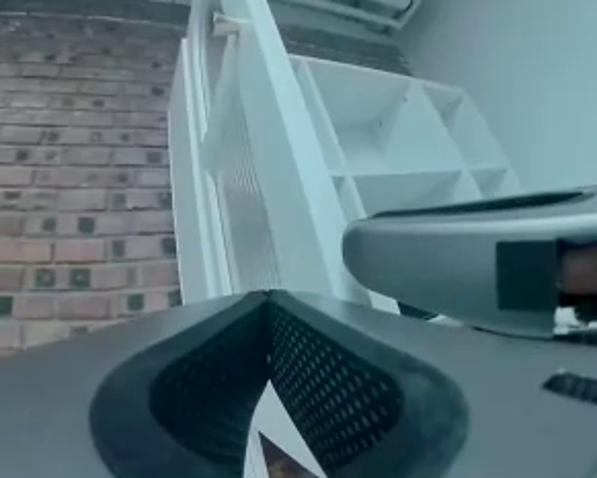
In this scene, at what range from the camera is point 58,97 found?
2.050 ft

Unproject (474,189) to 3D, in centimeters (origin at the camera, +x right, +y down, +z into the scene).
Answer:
(46.0, -10.6, 76.3)

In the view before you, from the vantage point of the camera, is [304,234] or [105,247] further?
[105,247]

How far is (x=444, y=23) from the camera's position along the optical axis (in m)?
1.22

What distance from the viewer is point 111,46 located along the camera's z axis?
73.7 centimetres

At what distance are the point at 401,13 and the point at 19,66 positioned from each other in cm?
162.6

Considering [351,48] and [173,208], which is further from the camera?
[351,48]

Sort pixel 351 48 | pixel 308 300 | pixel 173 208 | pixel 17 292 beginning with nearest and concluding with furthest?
pixel 308 300
pixel 17 292
pixel 173 208
pixel 351 48

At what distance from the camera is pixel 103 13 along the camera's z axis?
75.2cm

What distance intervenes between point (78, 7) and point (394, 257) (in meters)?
1.27

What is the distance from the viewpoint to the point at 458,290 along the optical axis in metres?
0.10

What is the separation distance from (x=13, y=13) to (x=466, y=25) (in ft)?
6.17

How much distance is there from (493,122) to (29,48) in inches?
69.88

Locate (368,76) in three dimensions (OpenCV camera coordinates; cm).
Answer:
(20.3, -43.1, 76.1)

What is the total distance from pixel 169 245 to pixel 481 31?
58.88 inches

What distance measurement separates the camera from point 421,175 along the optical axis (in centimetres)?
70.7

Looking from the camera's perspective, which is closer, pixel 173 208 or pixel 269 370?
pixel 269 370

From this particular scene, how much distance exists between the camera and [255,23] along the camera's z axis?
183mm

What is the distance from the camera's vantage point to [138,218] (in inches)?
26.06

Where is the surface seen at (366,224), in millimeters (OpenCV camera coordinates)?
(26, -5, 122)

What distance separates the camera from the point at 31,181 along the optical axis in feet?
1.83

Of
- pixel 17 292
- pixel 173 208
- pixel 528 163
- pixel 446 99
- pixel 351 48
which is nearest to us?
pixel 17 292

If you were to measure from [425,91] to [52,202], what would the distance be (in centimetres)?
107.3
